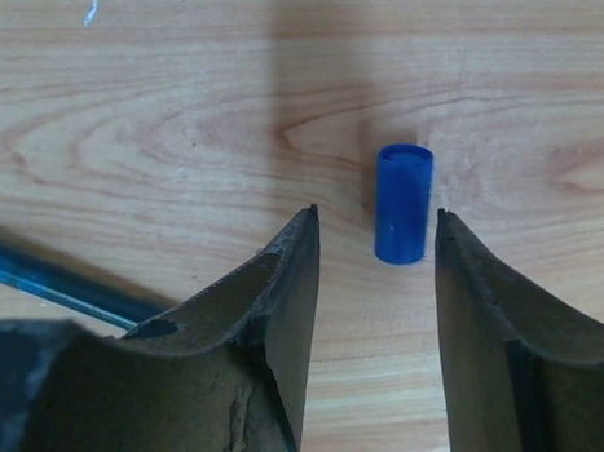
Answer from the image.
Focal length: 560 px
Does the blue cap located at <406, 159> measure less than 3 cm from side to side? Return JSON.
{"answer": true}
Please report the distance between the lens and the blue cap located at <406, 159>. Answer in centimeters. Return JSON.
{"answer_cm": 15.5}
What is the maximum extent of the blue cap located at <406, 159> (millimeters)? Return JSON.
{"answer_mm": 35}
